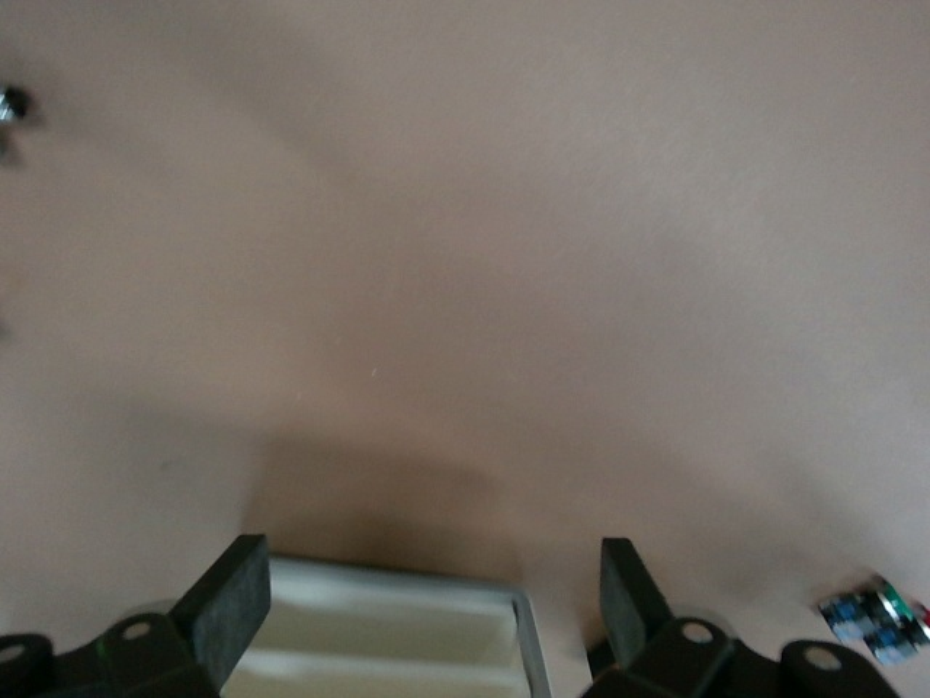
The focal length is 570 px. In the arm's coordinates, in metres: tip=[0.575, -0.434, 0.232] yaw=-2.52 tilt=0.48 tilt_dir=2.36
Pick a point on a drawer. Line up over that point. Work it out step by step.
Drawer: pixel (407, 633)
Where the gripper would land: (421, 258)
Offset right in the image ≈ -0.036 m
Offset up in the image ≈ -0.379 m
Image right, in the arm's axes = (cos(yaw), sin(yaw)) = (cos(-2.52), sin(-2.52)) = (-0.813, -0.582)
Image up, in the arm's axes = (-sin(yaw), cos(yaw)) = (0.582, -0.813)
Move = offset right × image right + offset up × image up = -0.036 × (-0.813, -0.582) + (-0.379) × (0.582, -0.813) = (-0.191, 0.329) m
New position = tip + move = (0.575, -0.434) + (-0.191, 0.329) = (0.384, -0.105) m
Distance to move = √((-0.191)² + 0.329²) = 0.380 m
Lined up to begin with (within 0.02 m)? 0.380 ≥ 0.02, so no
